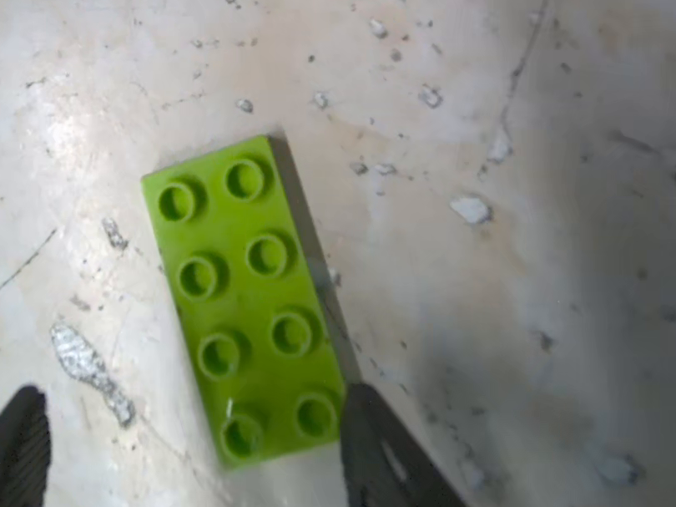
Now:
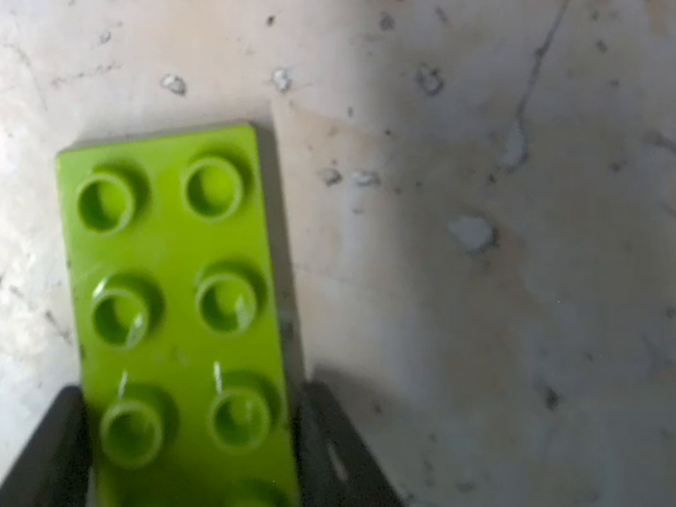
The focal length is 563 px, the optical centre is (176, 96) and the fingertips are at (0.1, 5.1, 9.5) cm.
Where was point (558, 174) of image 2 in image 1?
[538, 165]
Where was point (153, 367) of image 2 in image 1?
[227, 312]
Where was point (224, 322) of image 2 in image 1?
[267, 268]
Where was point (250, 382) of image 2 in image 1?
[295, 309]
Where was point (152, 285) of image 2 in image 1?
[217, 255]
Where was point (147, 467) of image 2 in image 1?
[232, 379]
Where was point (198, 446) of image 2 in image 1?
[266, 360]
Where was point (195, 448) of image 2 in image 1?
[264, 362]
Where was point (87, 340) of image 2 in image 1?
[178, 294]
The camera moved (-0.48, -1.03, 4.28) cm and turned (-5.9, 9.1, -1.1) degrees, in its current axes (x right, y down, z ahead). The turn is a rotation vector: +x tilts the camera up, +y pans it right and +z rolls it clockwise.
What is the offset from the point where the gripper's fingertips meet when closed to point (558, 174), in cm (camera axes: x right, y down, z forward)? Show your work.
In image 1: (538, 165)
Lens distortion: small
Without the rotation = (538, 165) rotated by (5.9, -9.1, 1.1) degrees = (420, 109)
Parallax in x = 420 - 558 = -138 px
Pixels from centre = 420 - 176 = 244 px
Depth = (focal length · move right - pixels from centre · move ahead) / parallax = (563 · (-0.48) - 244 · 4.28) / (-138) = (-270.24 - 1044.32) / (-138) = -1314.56 / (-138) = 9.5 cm
Right of the camera = (x - centre x) · depth / focal length = (558 - 176) · 9.5 / 563 = 6.4 cm
Down from the camera = (y - centre y) · depth / focal length = (174 - 96) · 9.5 / 563 = 1.3 cm
Offset = (right, down, depth) - fingertips = (6.4, 1.3, 9.5) - (0.1, 5.1, 9.5) = (6.3, -3.8, 0.0) cm
Between the fingers? no
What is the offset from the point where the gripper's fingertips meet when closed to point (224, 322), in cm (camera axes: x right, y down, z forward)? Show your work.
In image 1: (267, 268)
Lens distortion: small
Without the rotation = (267, 268) rotated by (5.9, -9.1, 1.1) degrees = (173, 205)
Parallax in y = 205 - 322 = -117 px
Pixels from centre = 205 - 96 = 109 px
Depth = (focal length · move down - pixels from centre · move ahead) / parallax = (563 · (-1.03) - 109 · 4.28) / (-117) = (-579.89 - 466.52) / (-117) = -1046.41 / (-117) = 8.9 cm
Right of the camera ≈ 0.7 cm
Down from the camera ≈ 3.4 cm
Offset = (right, down, depth) - fingertips = (0.7, 3.4, 8.9) - (0.1, 5.1, 9.5) = (0.6, -1.7, -0.6) cm
Between the fingers? maybe
